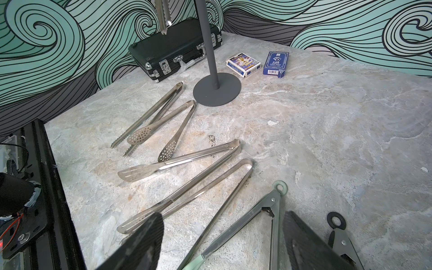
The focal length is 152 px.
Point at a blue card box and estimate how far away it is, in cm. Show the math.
Position in the image: (276, 62)
Endpoints: (266, 61), (286, 66)
Size in pixels = sqrt((286 - 266)**2 + (66 - 61)**2) = 21 px
Physical size ~ 6.2 cm
Distance from the camera = focal length * physical size / size in pixels = 152 * 6.2 / 21 = 44.9 cm
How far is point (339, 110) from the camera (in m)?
0.351
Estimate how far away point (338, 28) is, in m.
0.431
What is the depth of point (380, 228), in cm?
21.8
